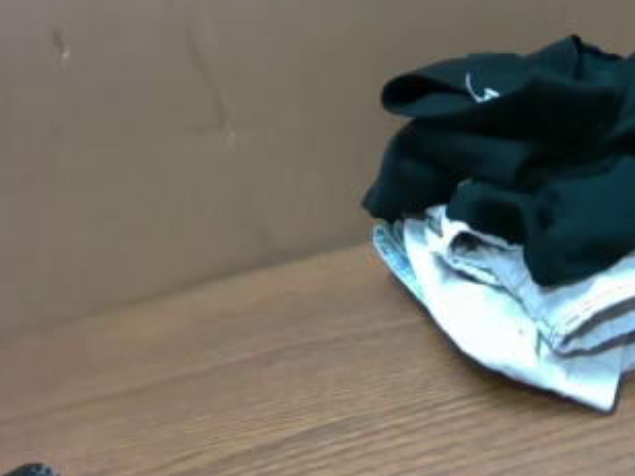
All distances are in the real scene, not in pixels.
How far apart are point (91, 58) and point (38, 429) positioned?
29.9 cm

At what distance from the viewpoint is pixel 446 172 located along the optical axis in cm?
42.4

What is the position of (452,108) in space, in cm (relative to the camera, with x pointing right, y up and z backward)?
(8.4, 7.9, -40.7)

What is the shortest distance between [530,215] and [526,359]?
79 millimetres

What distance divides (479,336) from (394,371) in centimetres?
8.2

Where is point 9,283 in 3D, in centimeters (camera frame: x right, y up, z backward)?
(-29.6, -4.4, -67.2)

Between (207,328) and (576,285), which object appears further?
(207,328)

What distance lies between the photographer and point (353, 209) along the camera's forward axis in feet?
2.092

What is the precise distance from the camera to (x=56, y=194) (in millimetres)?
629

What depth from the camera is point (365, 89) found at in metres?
0.587

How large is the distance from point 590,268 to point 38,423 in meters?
0.414

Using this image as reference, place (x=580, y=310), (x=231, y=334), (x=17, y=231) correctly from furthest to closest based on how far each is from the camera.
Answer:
(x=17, y=231) → (x=231, y=334) → (x=580, y=310)

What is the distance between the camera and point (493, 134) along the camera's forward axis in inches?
15.30

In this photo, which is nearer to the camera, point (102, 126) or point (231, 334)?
point (231, 334)

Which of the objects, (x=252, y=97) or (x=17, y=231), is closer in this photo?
(x=252, y=97)

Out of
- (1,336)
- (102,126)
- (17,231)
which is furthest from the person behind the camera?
(1,336)

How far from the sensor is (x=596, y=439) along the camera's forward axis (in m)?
0.329

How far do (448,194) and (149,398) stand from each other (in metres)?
0.265

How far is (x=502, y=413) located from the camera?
36.9 cm

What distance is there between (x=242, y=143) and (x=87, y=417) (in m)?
0.261

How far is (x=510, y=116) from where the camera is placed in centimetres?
38.1

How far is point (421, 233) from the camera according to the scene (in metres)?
0.453

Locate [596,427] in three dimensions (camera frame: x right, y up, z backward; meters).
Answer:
(0.147, -0.100, -0.337)
